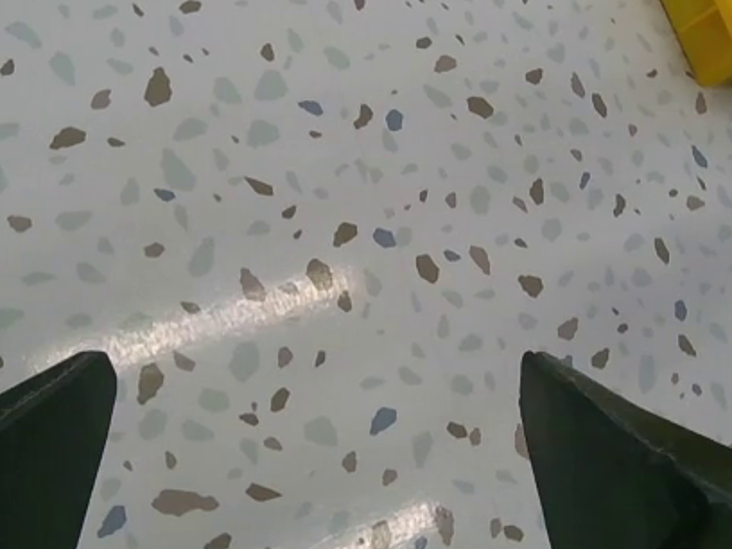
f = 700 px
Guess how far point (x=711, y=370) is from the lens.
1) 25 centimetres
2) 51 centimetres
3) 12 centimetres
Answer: 2
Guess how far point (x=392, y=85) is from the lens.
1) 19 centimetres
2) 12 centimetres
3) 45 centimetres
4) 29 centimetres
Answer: 3
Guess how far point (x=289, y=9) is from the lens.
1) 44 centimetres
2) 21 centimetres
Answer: 1
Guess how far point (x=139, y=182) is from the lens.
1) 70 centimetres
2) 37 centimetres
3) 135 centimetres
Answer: 2
